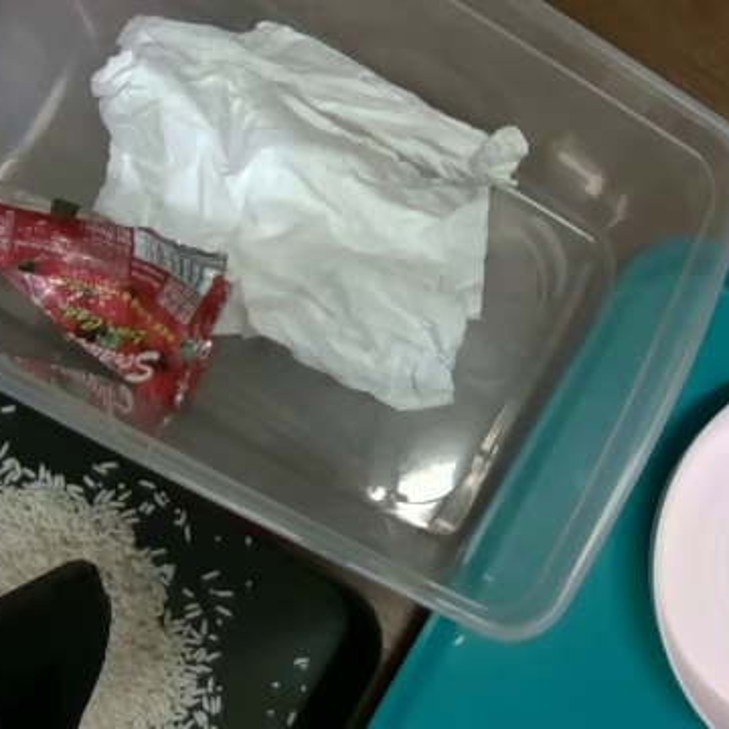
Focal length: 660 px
State the lateral offset of the red sauce packet at (128, 290) with respect to the gripper tips.
=> Compared with the fingertips, the red sauce packet at (128, 290) sits off to the side by 11.8cm to the left.
how much up/down does the arm need to go, in the gripper frame, to face the white napkin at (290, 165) straight on
=> The TCP, moving up or down in the tool frame to center on the white napkin, needs to go 2.8cm up.
Measured only along the gripper's pointing direction, how far away from the fingertips is the red sauce packet at (128, 290)?
=> In the gripper's forward direction, the gap from the tips to the red sauce packet at (128, 290) measures 17.7cm.
Could you tell me how far to the left or right the white napkin is from the fingers?
=> Centering the tool tip on the white napkin calls for a sideways translation of 5.5cm to the left.
How far in front of the end effector tip, along its axis, is the white napkin?
=> Ignoring sideways offset, the white napkin is ahead of the fingertips along the gripper's pointing direction by 20.8cm.
